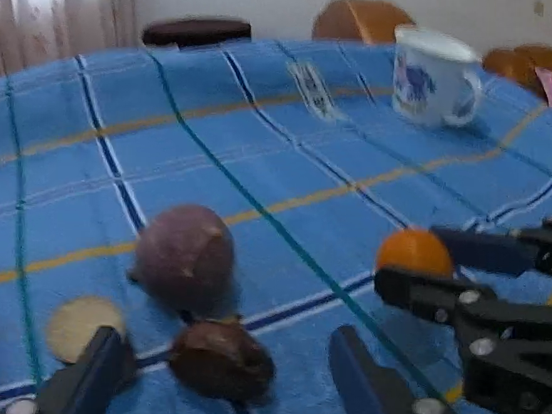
The dark brown wrinkled fruit at (216, 359): how wide? Give it in mm. Number only. -> 40
i need the depth for the dark stool at (178, 31)
Give it in mm. Number only. -> 1801
